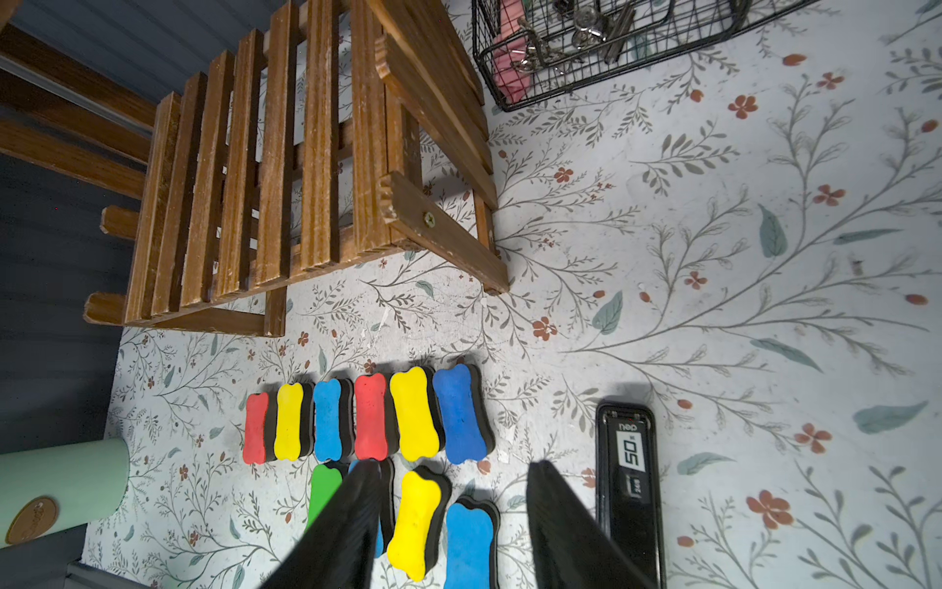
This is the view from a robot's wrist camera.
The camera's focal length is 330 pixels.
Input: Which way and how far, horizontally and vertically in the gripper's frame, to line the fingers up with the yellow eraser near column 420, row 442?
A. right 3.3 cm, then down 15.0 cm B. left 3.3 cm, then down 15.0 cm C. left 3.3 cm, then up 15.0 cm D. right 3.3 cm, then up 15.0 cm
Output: B
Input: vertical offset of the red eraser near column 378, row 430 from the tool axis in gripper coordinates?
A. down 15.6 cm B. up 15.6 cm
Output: A
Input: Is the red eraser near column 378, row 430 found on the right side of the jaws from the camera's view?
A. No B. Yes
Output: A
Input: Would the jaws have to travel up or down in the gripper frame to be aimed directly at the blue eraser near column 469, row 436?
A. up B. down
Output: B
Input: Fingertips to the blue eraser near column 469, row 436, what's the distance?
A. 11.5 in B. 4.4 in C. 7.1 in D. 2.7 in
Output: C
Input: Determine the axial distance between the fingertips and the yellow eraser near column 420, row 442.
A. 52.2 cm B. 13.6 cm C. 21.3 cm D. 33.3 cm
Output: B
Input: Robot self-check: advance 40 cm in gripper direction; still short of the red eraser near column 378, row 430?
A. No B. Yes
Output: A
